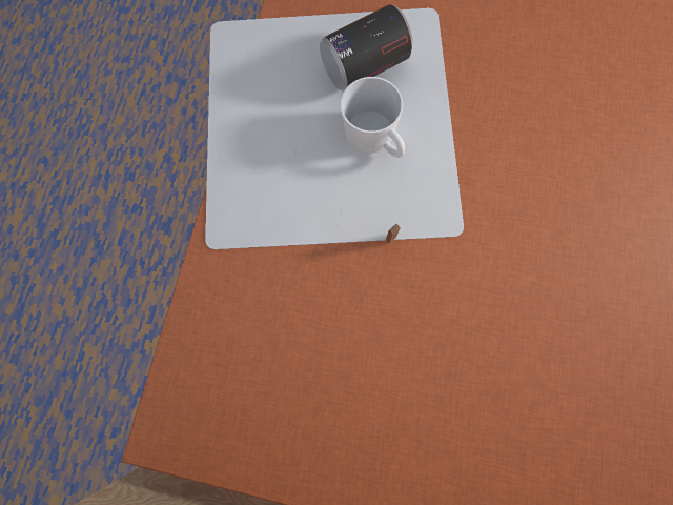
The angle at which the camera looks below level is 77 degrees.
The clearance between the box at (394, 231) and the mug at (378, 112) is 9.5 cm.
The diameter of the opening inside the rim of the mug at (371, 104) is 7.4 cm.
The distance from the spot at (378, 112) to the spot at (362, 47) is 8.7 cm.
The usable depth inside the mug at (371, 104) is 6.6 cm.
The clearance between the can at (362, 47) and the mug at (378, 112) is 2.0 cm.
